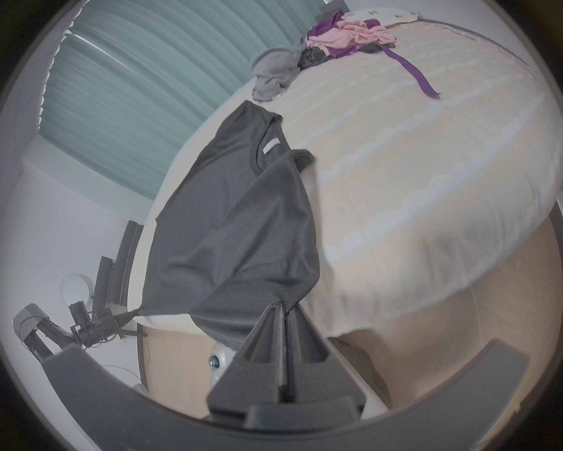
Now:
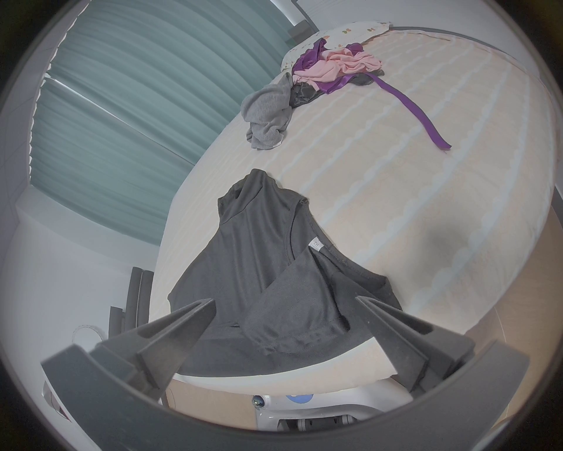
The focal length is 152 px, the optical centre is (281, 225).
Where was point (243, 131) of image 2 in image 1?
[251, 88]
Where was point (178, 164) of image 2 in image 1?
[187, 123]
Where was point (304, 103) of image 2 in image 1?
[313, 65]
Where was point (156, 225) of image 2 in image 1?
[157, 182]
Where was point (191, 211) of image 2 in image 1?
[188, 160]
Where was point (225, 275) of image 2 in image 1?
[198, 207]
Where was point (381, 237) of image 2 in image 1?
[348, 159]
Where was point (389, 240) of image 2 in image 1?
[356, 162]
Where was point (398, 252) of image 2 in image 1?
[363, 173]
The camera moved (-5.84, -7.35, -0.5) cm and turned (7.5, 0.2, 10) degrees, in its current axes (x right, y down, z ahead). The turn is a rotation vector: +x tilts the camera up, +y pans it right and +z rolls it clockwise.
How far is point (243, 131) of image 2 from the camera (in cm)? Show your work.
Match in image 1: (251, 88)
Lens distortion: too large to triangulate
Estimated depth ~ 63.7 cm
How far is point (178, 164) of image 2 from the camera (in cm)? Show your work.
Match in image 1: (187, 123)
Lens distortion: too large to triangulate
Estimated depth ~ 141.4 cm
